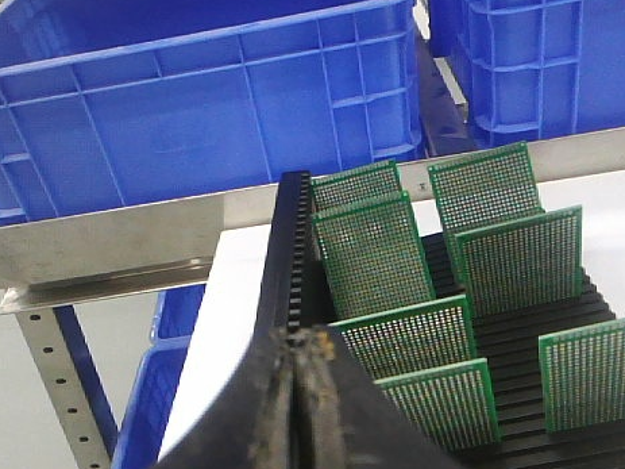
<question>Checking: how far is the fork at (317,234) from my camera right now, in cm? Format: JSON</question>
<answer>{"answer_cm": null}</answer>
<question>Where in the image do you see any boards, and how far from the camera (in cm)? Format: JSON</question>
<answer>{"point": [371, 252], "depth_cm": 39.5}</answer>
